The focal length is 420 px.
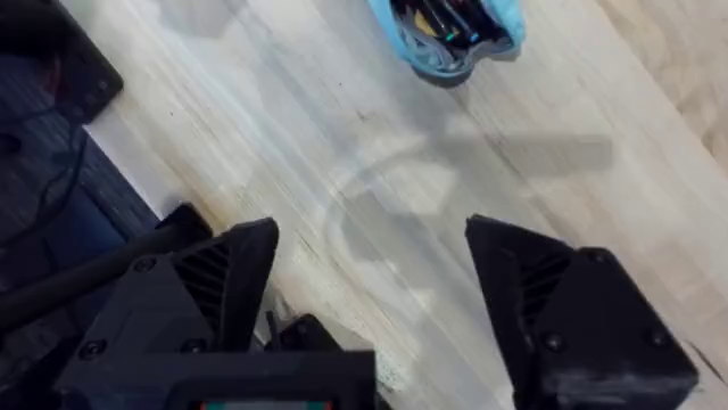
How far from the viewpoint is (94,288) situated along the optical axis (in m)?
0.314

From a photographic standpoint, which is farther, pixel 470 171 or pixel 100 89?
pixel 100 89

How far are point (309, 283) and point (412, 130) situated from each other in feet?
0.610

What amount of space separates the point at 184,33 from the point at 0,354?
1927 millimetres

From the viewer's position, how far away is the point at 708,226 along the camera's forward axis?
358 millimetres

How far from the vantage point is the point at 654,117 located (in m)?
0.350

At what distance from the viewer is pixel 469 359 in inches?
16.38

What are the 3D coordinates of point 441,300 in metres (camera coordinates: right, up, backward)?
(0.072, -0.100, -0.409)

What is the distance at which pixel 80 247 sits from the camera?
4.701 ft

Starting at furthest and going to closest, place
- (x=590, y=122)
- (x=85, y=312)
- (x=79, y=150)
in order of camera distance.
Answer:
1. (x=85, y=312)
2. (x=79, y=150)
3. (x=590, y=122)

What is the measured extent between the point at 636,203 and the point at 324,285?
0.299 m

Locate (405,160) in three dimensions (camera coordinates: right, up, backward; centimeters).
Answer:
(3.4, 3.6, -39.0)

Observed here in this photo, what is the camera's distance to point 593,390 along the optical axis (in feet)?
0.323

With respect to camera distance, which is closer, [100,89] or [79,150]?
[100,89]

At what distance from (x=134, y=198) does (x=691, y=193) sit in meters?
1.448

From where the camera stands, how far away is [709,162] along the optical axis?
34.9cm

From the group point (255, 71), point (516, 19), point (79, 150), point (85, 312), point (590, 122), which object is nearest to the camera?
point (516, 19)

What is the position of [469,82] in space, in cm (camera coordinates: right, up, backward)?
(8.9, 10.3, -36.9)

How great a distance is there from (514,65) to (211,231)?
1.103 ft

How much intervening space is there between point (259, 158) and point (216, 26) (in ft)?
0.429

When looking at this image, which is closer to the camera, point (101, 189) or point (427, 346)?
point (427, 346)

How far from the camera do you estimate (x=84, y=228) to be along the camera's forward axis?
4.647 ft

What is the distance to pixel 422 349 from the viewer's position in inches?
16.62
